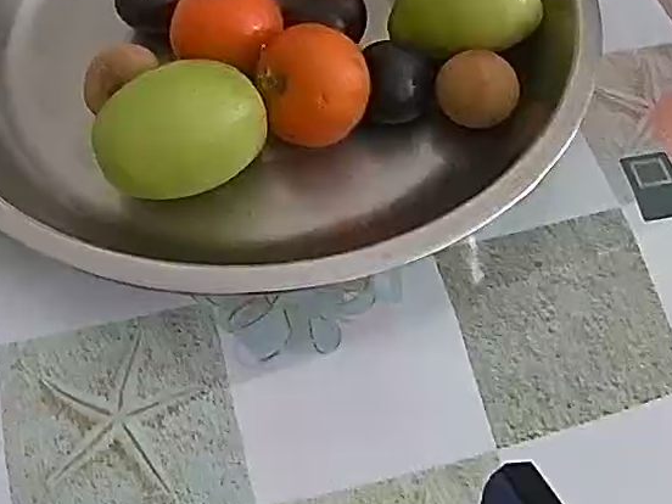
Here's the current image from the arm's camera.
measured depth of the green fruit at [178, 132] (mm) = 207
the orange at [313, 76] width, estimated (mm) = 32
the orange at [313, 76] z distance from camera (mm) = 211
the green fruit at [178, 132]_width (mm) = 51
